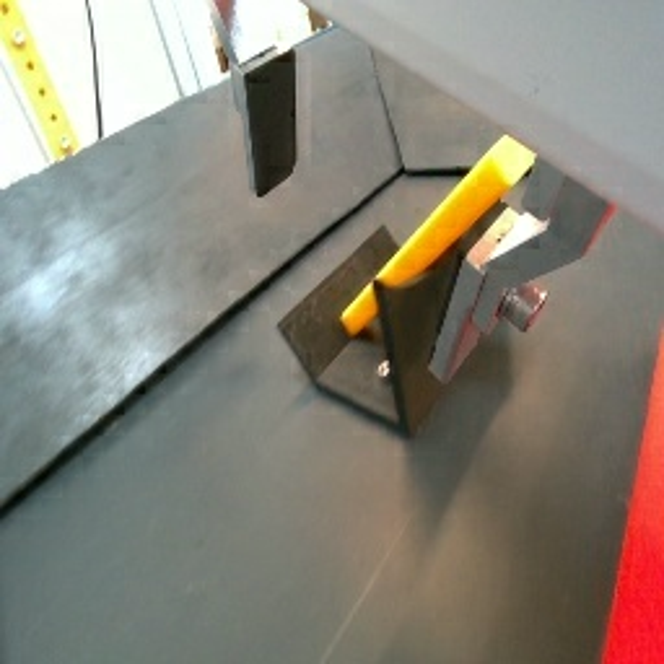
- the surface at (x=195, y=252) depth: 16 inches.
- farthest of the surface at (x=452, y=237) and the surface at (x=408, y=105): The surface at (x=408, y=105).
- depth of the surface at (x=125, y=68): 20 inches.
